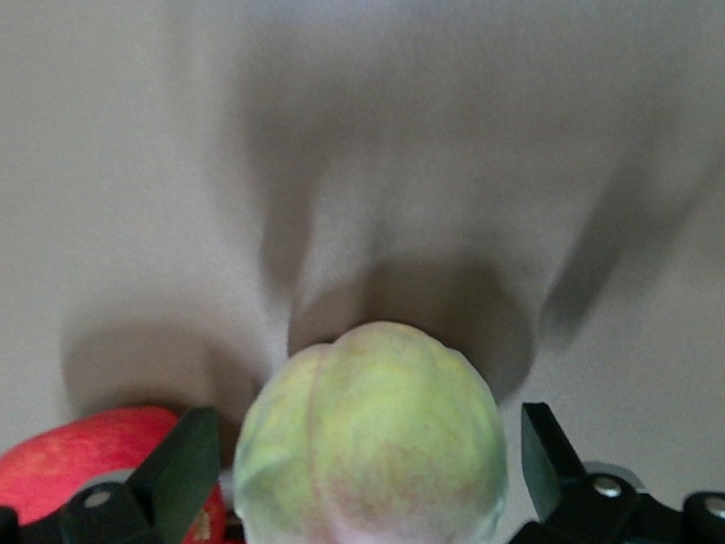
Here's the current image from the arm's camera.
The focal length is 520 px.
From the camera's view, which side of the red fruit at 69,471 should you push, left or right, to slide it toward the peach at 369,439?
Left
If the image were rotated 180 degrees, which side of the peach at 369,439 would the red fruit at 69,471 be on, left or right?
Right
